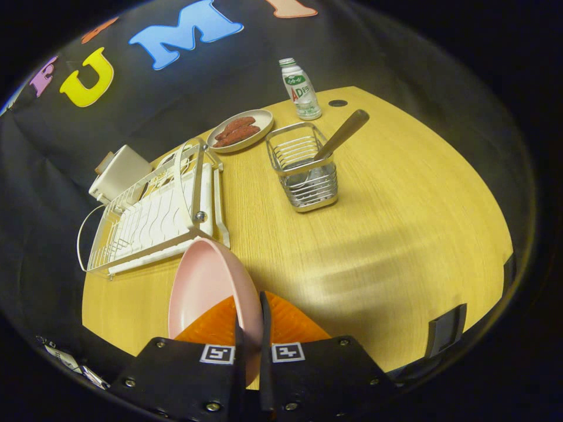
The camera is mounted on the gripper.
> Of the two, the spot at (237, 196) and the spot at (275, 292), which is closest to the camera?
The spot at (275, 292)
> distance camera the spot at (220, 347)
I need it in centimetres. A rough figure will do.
6 centimetres
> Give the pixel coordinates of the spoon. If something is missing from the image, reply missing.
(339, 138)
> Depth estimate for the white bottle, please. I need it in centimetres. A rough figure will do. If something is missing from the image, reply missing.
35 centimetres
